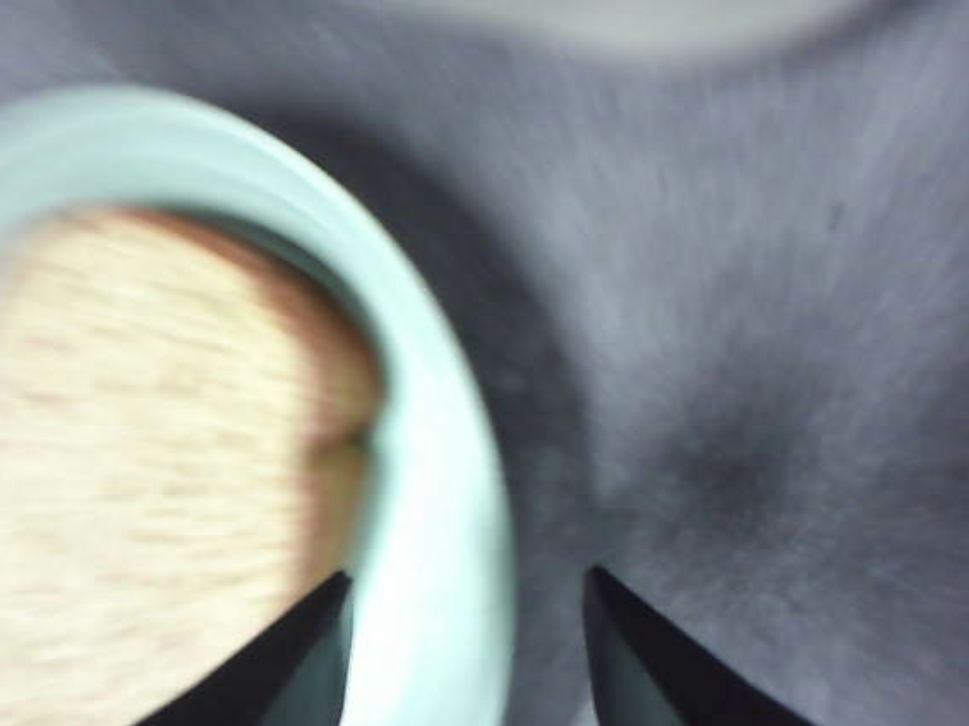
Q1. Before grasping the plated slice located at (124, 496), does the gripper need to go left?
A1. Yes

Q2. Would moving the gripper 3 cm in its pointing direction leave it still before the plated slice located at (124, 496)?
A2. Yes

